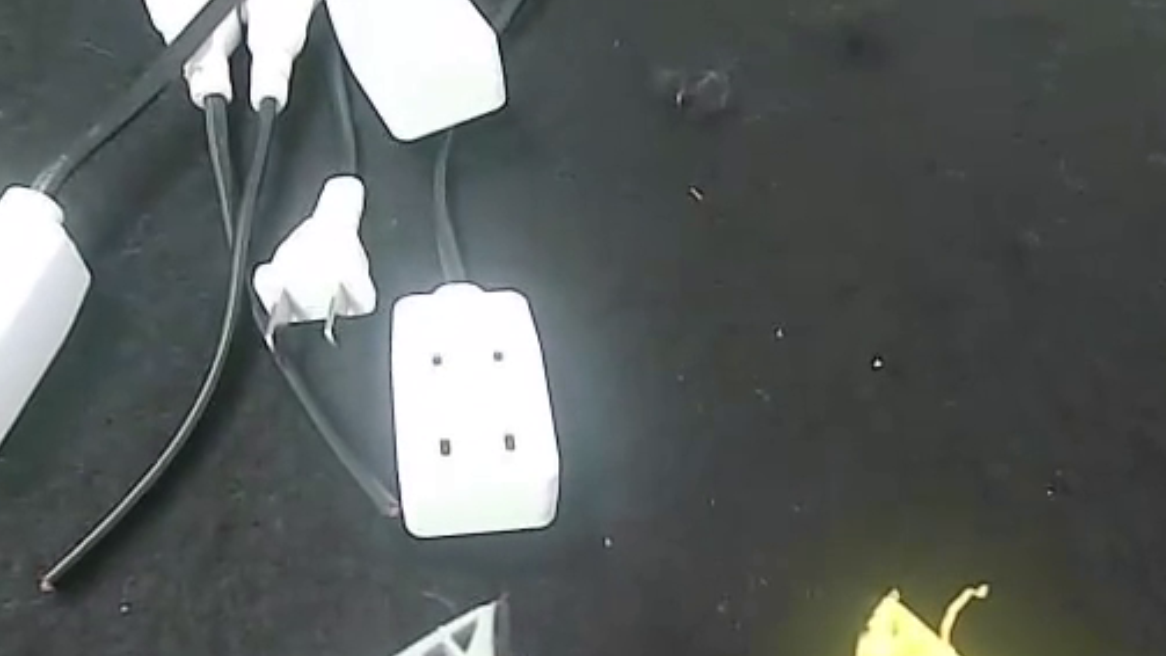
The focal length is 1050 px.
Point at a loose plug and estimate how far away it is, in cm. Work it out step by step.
Pixel: (318, 281)
Opposite edges: (255, 267), (368, 254)
Span in the image = √((368 − 255)² + (267 − 254)²) = 114 px
True span ≈ 2.5 cm
Depth = focal length × true span / span in the image = 1050 × 2.5 / 114 = 23.0 cm
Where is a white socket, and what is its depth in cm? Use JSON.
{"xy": [474, 404], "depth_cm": 20.0}
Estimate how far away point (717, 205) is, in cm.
26.2
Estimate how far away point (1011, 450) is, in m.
0.230
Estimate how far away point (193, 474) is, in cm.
21.3
